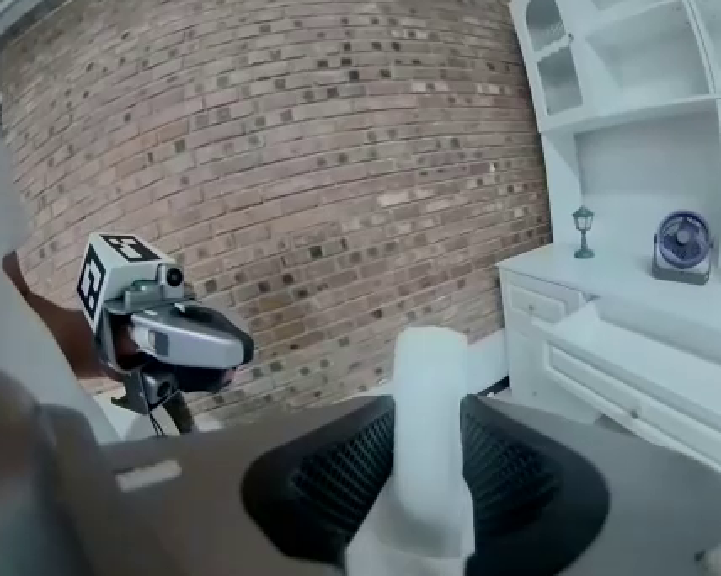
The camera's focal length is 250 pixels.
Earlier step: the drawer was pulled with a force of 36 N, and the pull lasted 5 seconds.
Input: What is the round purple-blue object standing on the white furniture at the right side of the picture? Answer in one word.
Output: Fan
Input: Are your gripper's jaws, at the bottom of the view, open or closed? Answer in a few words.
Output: Closed around a white object
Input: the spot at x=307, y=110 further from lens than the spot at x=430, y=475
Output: yes
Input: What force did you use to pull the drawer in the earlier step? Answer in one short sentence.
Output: I pulled the drawer with a force of 36 N.
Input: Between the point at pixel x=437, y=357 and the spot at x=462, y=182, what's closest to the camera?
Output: Should be the point at pixel x=437, y=357.
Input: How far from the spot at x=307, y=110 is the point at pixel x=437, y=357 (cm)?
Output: About 94.7 centimetres, straight-line.
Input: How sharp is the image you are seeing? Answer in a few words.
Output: Somewhat soft and blurry
